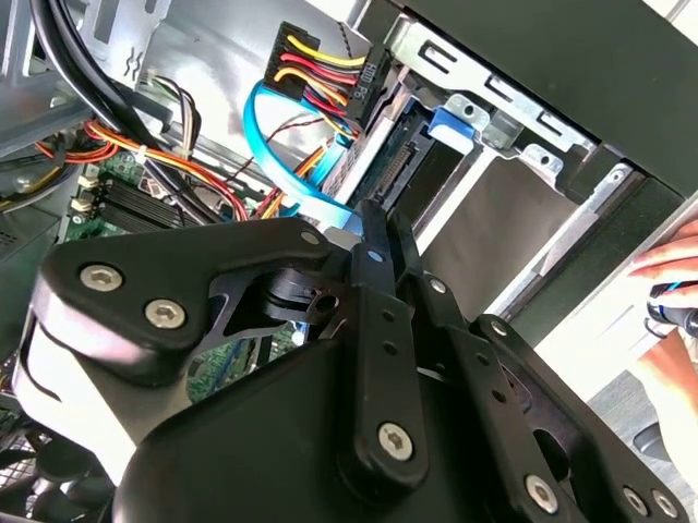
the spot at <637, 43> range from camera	12.7cm.
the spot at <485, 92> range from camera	13.9cm.
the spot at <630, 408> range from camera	170.3cm.
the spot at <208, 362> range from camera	40.4cm.
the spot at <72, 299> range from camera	6.5cm.
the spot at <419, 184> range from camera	17.2cm.
